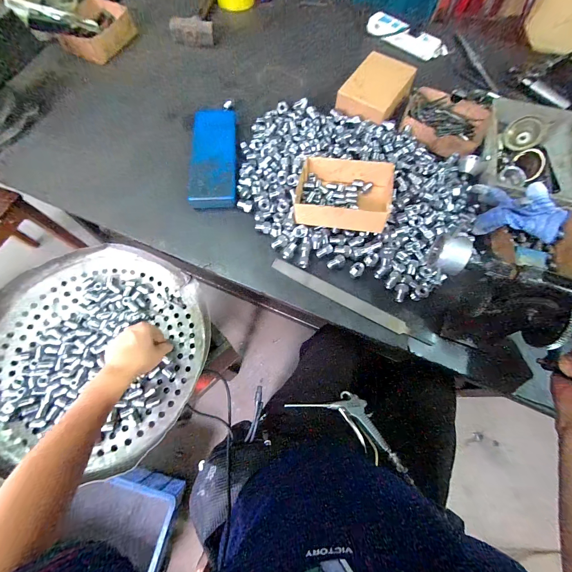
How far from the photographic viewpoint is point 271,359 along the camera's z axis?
3.299ft

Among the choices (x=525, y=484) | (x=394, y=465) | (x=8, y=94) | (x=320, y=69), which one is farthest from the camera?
(x=525, y=484)

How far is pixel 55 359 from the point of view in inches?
18.24

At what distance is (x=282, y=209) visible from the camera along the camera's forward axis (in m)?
0.51

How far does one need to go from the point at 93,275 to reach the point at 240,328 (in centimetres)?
63.6

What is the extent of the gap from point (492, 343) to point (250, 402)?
75.6 cm

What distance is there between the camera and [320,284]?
1.580ft

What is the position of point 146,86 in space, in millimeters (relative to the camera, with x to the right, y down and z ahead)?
(-354, -507, 686)

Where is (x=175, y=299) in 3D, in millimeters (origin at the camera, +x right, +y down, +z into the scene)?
(-213, 26, 520)

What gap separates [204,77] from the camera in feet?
2.29

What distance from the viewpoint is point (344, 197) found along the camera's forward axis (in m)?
0.49

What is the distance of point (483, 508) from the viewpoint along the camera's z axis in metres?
0.95

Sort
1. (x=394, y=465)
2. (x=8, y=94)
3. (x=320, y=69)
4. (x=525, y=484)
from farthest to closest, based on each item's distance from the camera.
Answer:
1. (x=525, y=484)
2. (x=320, y=69)
3. (x=8, y=94)
4. (x=394, y=465)

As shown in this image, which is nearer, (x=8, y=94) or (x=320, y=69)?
(x=8, y=94)

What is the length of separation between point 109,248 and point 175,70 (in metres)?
0.52

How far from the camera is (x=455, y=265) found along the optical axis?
0.32 meters

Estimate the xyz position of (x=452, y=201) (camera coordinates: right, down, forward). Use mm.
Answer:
(335, -171, 544)

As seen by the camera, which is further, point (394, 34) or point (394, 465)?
point (394, 34)

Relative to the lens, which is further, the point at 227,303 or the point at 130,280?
the point at 227,303

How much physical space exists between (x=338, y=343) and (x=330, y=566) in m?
0.45

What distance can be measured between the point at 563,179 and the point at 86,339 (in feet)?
3.19

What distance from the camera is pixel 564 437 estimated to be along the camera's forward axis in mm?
358

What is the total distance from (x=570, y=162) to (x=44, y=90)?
1.14 m
